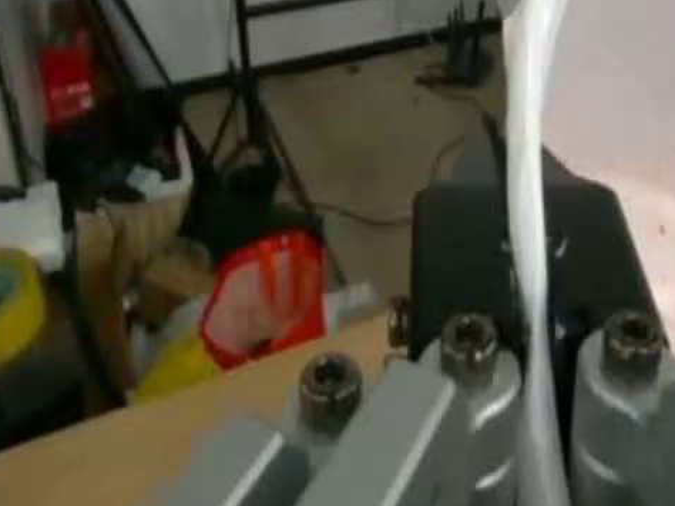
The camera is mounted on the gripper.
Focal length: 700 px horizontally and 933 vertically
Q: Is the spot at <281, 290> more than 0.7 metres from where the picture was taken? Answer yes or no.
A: Yes.
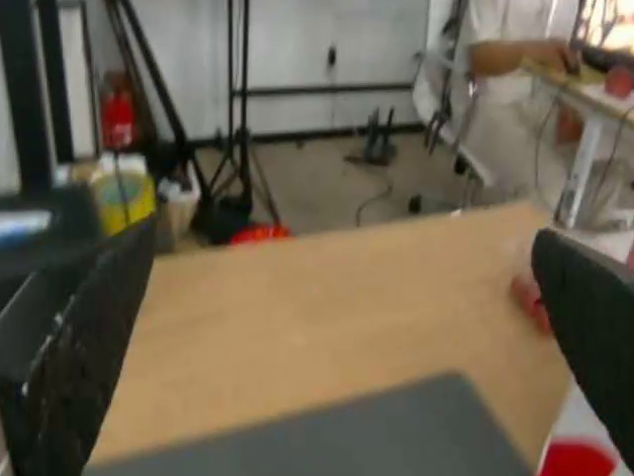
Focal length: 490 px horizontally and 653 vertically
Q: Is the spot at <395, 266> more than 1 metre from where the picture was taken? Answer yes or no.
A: No.
